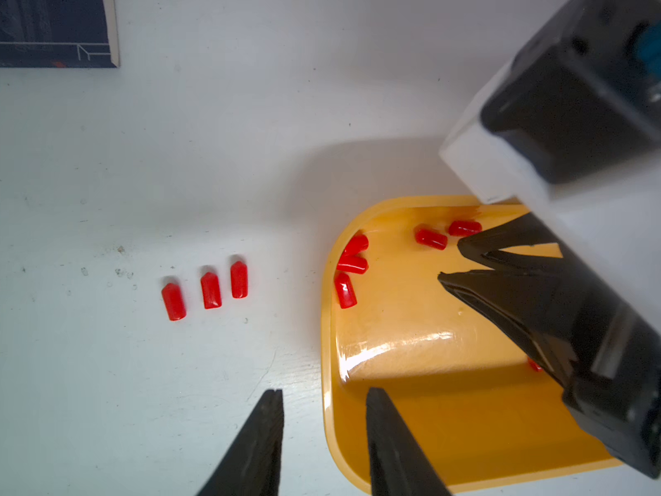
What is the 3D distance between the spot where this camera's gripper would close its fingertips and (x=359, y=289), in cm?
12.3

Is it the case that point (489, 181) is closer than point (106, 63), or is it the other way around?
point (489, 181)

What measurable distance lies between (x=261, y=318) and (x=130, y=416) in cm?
11.4

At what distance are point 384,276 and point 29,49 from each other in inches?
10.65

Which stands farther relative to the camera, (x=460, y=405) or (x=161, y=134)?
(x=460, y=405)

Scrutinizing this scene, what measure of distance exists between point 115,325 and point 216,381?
79 mm

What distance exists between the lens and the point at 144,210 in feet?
0.631

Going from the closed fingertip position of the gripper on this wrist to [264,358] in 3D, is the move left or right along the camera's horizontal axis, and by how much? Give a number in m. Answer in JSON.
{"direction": "left", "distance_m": 0.049}

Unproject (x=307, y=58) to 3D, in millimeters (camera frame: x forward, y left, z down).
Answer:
(201, 17, -130)

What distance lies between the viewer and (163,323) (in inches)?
7.84

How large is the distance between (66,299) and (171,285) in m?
0.072

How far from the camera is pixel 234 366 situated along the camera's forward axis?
0.208 m

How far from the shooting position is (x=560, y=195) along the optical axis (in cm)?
7.0

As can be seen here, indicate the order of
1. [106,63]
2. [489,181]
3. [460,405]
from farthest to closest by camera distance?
1. [460,405]
2. [106,63]
3. [489,181]

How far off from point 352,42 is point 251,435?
23.4cm

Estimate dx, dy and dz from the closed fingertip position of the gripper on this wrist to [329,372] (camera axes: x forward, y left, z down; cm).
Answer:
(5.9, 0.0, 1.5)

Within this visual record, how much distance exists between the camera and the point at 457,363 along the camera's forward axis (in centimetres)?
23.1

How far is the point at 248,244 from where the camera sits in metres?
0.204

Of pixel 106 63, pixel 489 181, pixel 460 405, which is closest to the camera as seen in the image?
pixel 489 181

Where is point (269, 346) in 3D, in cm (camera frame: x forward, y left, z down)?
(21.1, 4.6, 7.0)

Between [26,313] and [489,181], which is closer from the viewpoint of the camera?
[489,181]

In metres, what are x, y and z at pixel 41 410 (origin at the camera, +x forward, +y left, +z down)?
(0.191, 0.201, 0.106)

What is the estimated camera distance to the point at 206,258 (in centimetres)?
20.1

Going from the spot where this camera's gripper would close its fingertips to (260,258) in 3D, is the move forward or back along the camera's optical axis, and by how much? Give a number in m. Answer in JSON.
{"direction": "forward", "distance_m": 0.110}

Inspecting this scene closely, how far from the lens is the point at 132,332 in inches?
7.74

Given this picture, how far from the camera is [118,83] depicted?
0.605ft

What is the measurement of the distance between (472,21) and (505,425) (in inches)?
11.37
